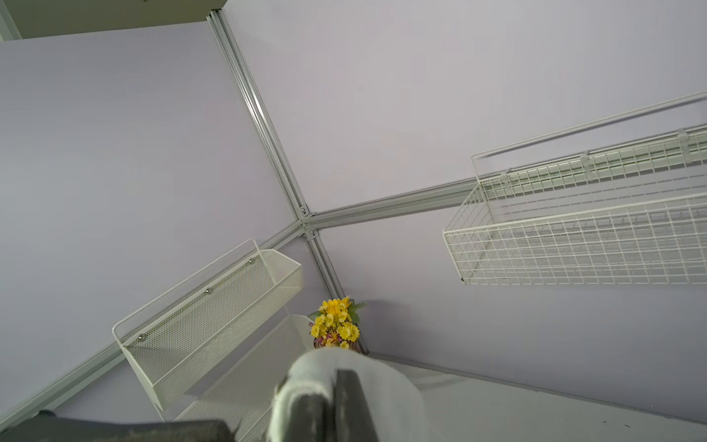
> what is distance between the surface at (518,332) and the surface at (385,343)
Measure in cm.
36.8 centimetres
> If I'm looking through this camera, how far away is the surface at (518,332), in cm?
67.4 centimetres
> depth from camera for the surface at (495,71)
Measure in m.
0.488 metres
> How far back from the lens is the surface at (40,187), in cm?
51.9 centimetres
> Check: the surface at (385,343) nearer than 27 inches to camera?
no
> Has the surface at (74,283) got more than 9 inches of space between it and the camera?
yes
